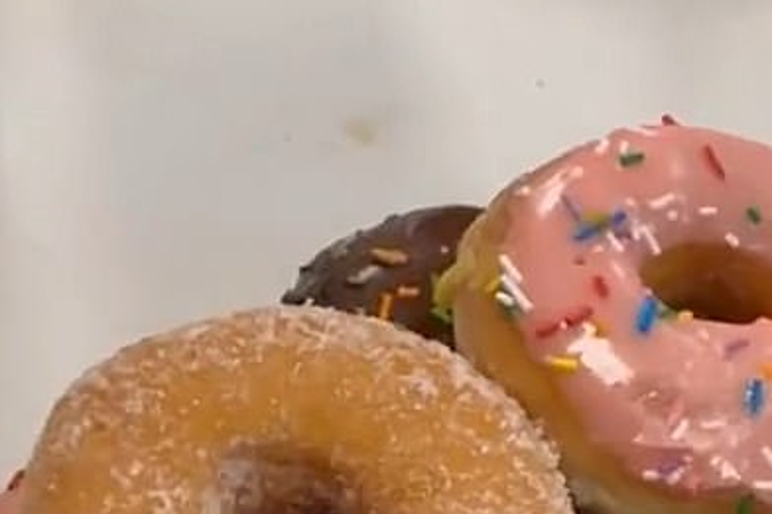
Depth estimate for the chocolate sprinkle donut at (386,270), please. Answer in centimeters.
62.5
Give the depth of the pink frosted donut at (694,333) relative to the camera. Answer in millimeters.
585
